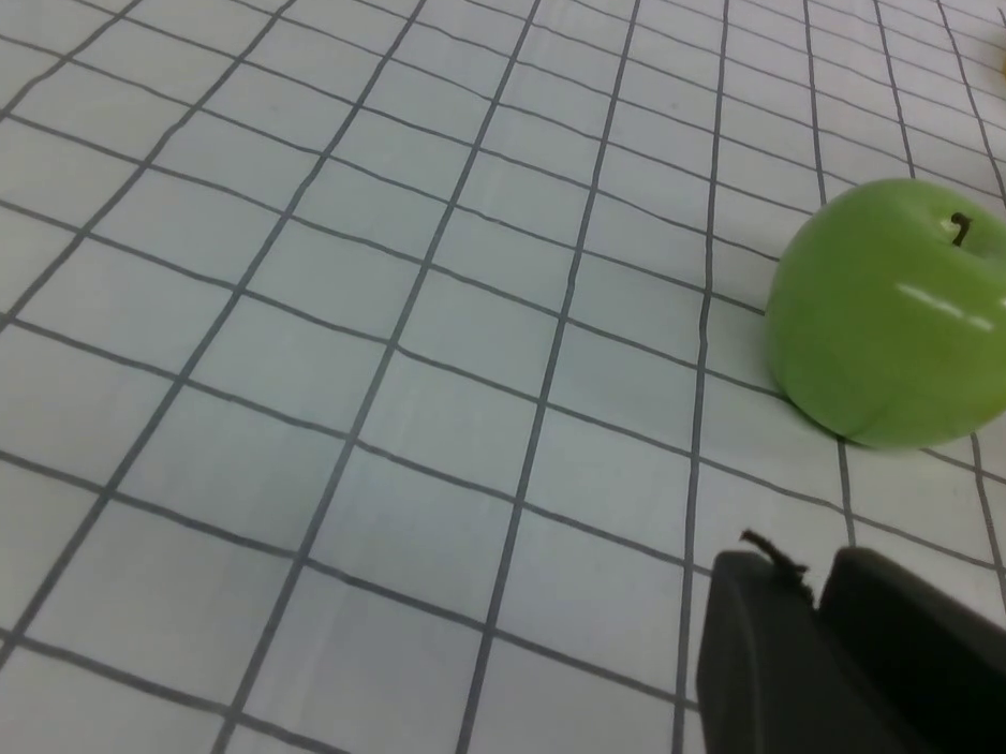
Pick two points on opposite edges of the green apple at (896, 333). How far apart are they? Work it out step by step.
True size: about 7.8 cm
Edge pixels: (832, 429), (981, 209)
Size in pixels = sqrt((981 - 832)^2 + (429 - 209)^2) = 266 px
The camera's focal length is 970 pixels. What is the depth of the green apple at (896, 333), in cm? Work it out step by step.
Distance from the camera = focal length * true size / size in pixels = 970 * 7.8 / 266 = 28.4 cm
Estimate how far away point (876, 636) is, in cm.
9.9
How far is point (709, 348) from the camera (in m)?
0.33
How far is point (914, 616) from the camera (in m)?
0.10
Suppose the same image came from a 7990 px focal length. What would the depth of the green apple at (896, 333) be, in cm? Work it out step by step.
Distance from the camera = focal length * true size / size in pixels = 7990 * 7.8 / 266 = 234.3 cm
